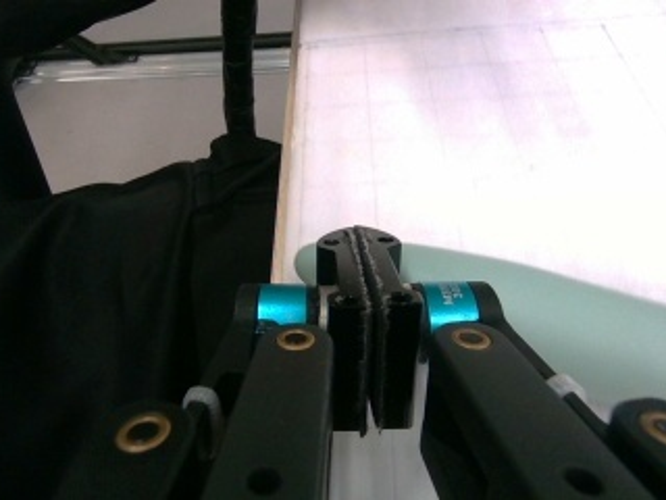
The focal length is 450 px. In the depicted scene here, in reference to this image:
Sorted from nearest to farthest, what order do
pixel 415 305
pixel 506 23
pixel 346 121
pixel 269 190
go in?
pixel 415 305 → pixel 346 121 → pixel 506 23 → pixel 269 190

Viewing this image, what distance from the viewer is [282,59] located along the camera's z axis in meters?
1.181

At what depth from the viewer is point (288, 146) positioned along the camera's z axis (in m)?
0.165

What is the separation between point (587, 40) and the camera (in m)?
0.183

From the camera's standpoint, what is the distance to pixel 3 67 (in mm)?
287

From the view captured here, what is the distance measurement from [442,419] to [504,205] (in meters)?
0.087

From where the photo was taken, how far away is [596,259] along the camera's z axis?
12.8 cm

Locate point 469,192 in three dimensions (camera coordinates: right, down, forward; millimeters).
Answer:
(42, -18, 144)

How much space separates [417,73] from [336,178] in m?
0.062

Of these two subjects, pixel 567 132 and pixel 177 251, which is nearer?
pixel 567 132

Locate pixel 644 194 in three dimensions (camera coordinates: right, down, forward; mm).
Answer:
(92, -16, 139)

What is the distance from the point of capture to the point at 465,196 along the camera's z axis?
0.143 metres

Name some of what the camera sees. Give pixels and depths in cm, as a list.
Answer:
- pale green handle [585, 313]: 10.0 cm

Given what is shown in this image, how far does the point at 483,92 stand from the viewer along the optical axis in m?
0.170

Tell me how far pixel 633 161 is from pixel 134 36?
150.8 cm

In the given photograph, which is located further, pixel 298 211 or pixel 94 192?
pixel 94 192

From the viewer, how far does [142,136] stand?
3.625ft

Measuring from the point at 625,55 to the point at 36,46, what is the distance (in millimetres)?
260
